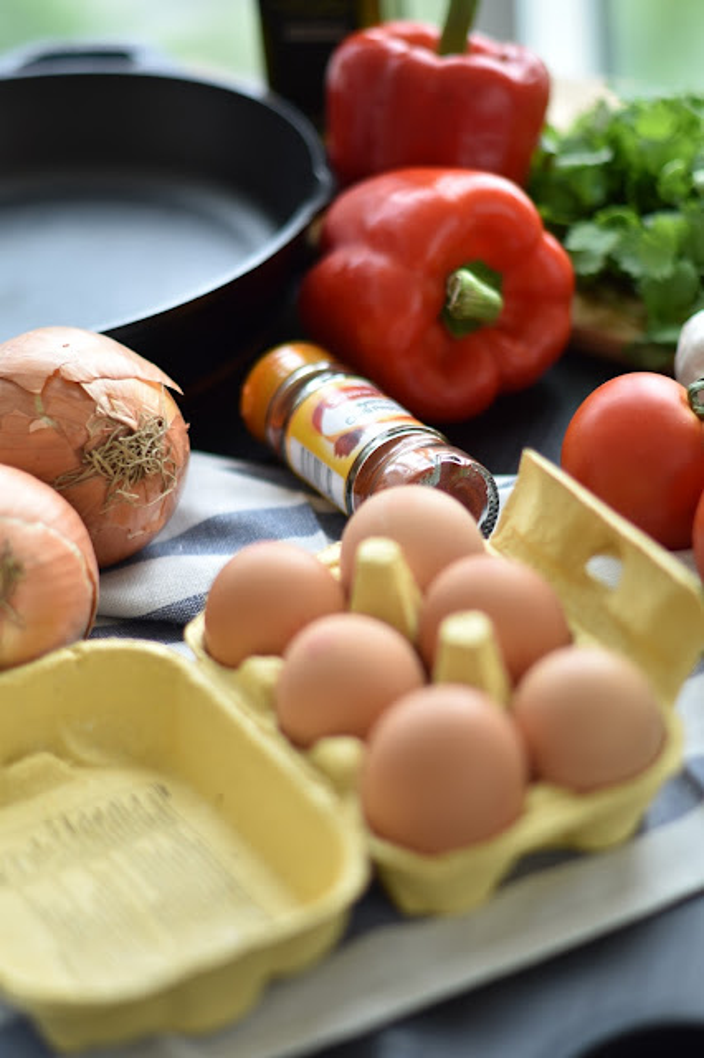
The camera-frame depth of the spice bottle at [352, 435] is 57 centimetres.
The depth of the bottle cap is 60 centimetres.
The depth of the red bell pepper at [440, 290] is 63 centimetres.
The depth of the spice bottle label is 57 centimetres.
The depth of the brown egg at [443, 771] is 41 centimetres.
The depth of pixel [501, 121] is 68 centimetres.
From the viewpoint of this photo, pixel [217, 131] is 76 centimetres away.
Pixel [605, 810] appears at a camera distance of 43 centimetres.
